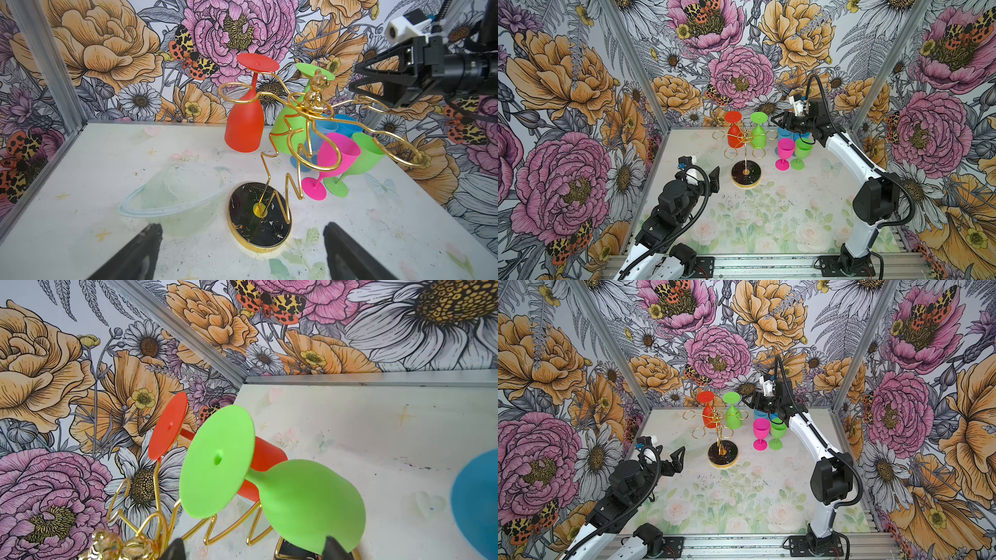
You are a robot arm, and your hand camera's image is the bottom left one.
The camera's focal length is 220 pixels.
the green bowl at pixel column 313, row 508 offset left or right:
Right by 5.2 centimetres
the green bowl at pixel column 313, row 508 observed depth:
18.4 centimetres
